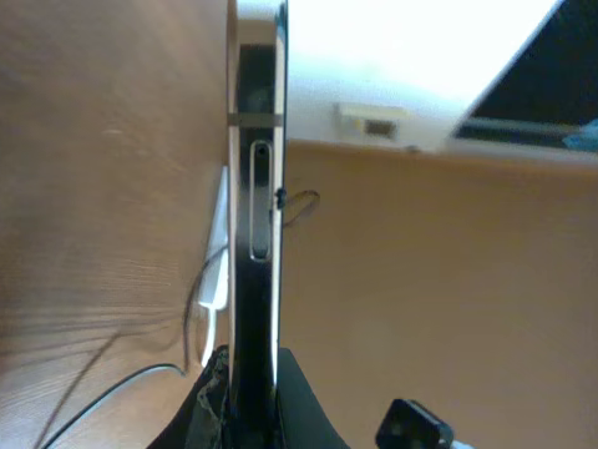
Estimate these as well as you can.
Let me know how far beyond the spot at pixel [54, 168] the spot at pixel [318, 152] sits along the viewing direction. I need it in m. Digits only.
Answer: 0.794
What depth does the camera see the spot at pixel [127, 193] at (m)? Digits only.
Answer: 0.335
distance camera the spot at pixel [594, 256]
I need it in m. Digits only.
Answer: 0.963
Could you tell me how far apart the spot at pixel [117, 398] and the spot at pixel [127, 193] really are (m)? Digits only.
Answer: 0.196
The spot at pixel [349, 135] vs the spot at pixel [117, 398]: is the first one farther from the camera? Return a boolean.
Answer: true
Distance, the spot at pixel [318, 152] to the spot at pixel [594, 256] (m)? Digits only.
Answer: 0.667
